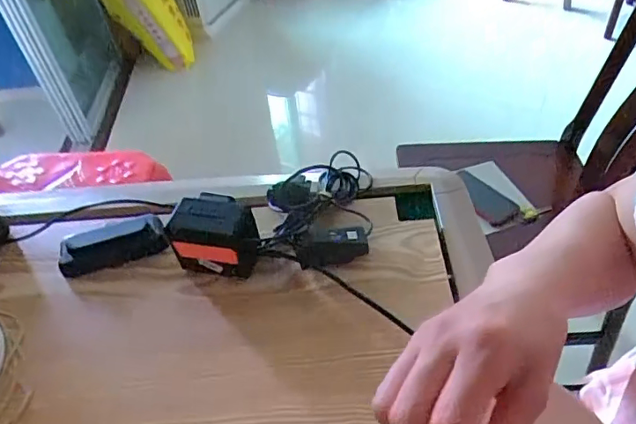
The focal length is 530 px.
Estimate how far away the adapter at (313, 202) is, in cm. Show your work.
Endpoints: (335, 152), (335, 265)
True size ≈ 13.1 cm
Size in pixels = 265 − 152 = 113 px
Distance from the camera = focal length × true size ÷ size in pixels = 530 × 13.1 ÷ 113 = 61.4 cm
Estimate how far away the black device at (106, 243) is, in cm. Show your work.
Endpoints: (58, 259), (164, 231)
True size ≈ 12.1 cm
Size in pixels = √((164 − 58)² + (259 − 231)²) = 110 px
Distance from the camera = focal length × true size ÷ size in pixels = 530 × 12.1 ÷ 110 = 58.3 cm
